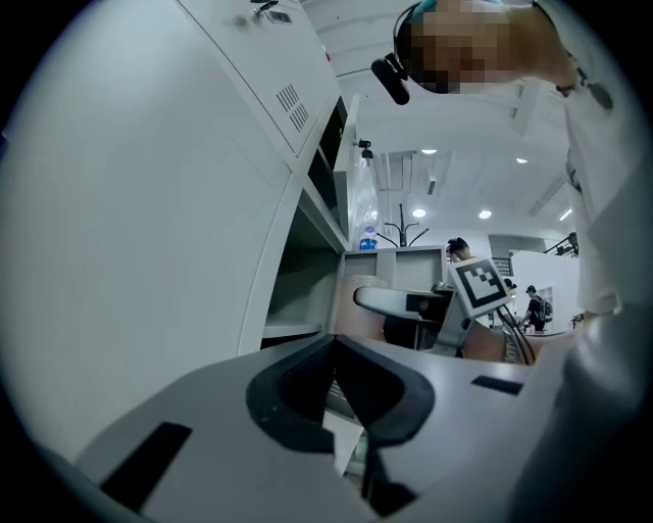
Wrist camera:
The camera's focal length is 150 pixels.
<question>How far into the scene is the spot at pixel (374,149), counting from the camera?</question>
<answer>48.5 in.</answer>
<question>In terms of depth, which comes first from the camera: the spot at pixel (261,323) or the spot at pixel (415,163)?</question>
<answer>The spot at pixel (261,323).</answer>
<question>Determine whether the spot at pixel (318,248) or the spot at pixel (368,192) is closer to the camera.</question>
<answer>The spot at pixel (318,248).</answer>
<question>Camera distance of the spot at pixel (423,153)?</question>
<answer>133.1 in.</answer>
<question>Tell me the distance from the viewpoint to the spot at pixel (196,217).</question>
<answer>3.4 in.</answer>
